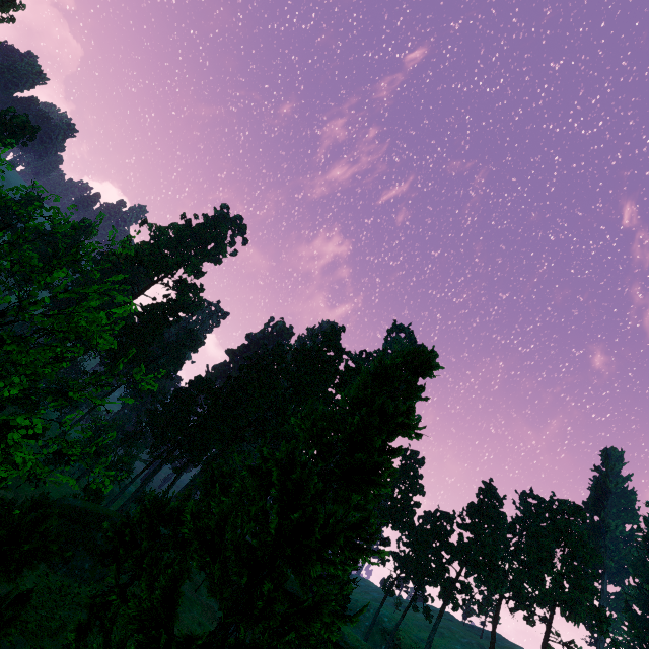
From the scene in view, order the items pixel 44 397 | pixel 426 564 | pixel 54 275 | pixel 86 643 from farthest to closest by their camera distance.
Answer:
1. pixel 426 564
2. pixel 44 397
3. pixel 86 643
4. pixel 54 275

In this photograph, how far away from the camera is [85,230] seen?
245 ft

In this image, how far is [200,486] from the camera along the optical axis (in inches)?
896

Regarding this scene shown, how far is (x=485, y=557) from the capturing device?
1977 inches

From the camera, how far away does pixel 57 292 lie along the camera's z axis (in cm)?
1016

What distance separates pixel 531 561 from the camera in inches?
2025

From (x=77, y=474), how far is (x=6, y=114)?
6777 centimetres

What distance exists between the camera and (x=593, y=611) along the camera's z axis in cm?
4850

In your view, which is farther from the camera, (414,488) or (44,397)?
(414,488)

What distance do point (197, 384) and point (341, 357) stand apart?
2784 centimetres

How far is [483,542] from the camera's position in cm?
5038

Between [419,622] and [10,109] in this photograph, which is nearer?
[10,109]

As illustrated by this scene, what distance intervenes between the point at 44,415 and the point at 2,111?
57.6m

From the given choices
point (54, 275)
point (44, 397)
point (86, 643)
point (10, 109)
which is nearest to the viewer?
point (54, 275)

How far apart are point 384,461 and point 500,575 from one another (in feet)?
172

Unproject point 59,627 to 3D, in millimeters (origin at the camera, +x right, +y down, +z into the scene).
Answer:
(-17327, 19779, 21203)

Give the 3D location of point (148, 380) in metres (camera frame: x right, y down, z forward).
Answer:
(-5.68, 1.82, 10.48)

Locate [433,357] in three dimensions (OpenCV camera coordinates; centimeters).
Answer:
(597, 180, 1777)

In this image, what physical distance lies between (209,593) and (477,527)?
177 ft

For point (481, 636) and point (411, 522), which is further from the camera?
point (481, 636)

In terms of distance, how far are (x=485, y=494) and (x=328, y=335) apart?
38.9 meters

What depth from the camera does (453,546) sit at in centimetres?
5431

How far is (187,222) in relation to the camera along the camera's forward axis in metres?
68.6
